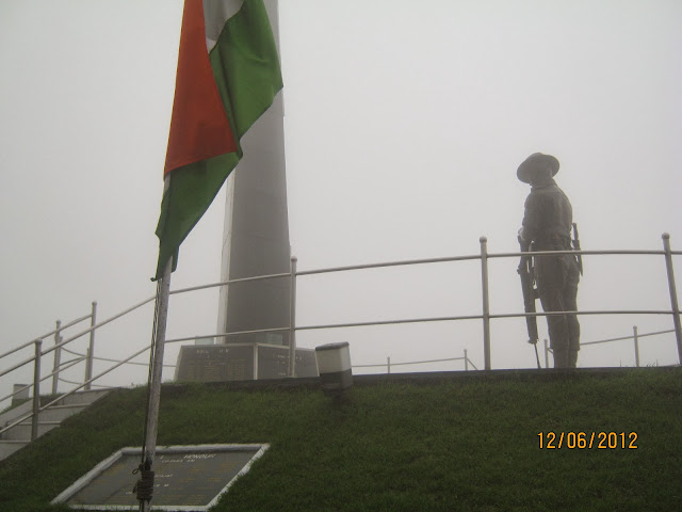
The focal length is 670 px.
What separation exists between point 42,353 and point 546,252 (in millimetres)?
5175

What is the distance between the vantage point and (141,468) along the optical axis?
351 cm

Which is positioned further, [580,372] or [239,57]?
[580,372]

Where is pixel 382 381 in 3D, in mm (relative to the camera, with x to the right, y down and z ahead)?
(398, 1215, 6484)

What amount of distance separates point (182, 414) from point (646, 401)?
412 cm

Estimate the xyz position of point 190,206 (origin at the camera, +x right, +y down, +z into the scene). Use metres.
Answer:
(-0.89, -0.29, 3.95)

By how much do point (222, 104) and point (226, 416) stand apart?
319 cm

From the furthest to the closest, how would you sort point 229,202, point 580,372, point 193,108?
point 229,202 > point 580,372 > point 193,108

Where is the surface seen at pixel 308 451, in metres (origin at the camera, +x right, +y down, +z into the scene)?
(-0.25, 1.52, 5.20)

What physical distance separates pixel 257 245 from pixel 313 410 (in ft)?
17.4

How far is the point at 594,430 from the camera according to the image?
4.97 m

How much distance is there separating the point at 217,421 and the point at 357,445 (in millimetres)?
1559

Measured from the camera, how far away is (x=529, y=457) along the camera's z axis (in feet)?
15.3

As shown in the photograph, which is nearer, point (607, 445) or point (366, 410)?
point (607, 445)

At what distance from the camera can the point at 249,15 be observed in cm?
445

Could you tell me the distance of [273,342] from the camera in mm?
10258

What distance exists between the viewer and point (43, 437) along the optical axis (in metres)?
6.62

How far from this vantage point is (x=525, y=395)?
5.75m

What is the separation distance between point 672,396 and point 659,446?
3.20 feet

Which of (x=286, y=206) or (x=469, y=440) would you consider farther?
(x=286, y=206)

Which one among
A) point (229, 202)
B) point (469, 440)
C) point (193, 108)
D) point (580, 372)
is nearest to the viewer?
point (193, 108)

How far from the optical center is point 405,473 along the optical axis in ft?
15.3

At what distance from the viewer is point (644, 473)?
171 inches
